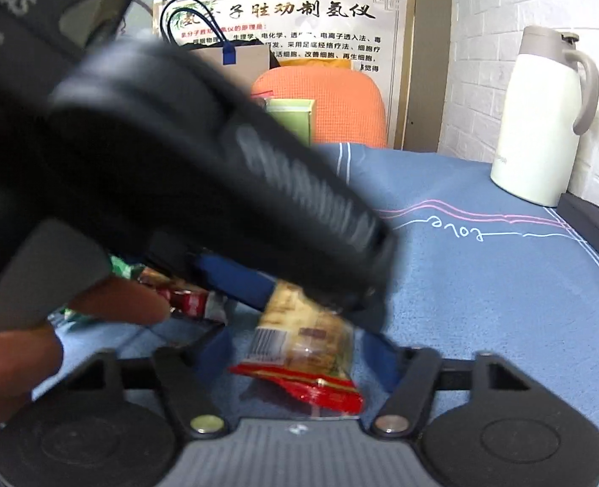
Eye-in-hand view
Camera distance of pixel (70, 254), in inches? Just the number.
3.0

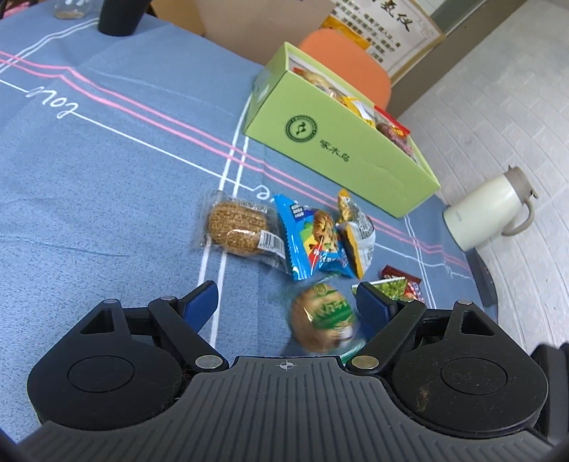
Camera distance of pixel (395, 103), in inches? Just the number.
43.2

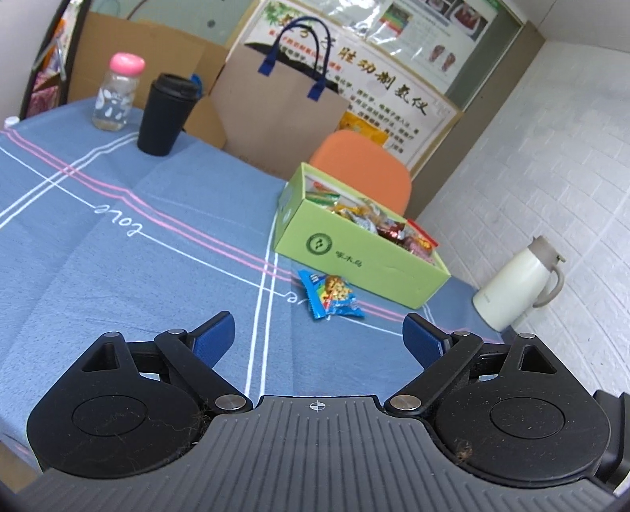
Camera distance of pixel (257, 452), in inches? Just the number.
1.9

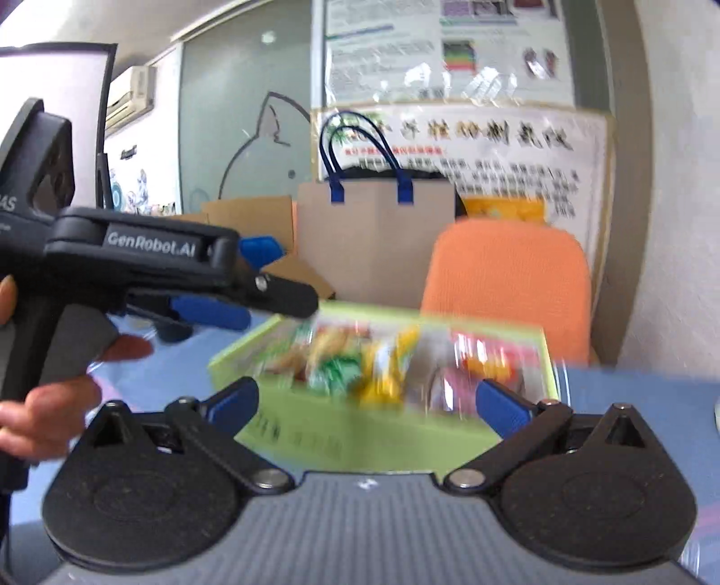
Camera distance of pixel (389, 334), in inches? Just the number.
14.4

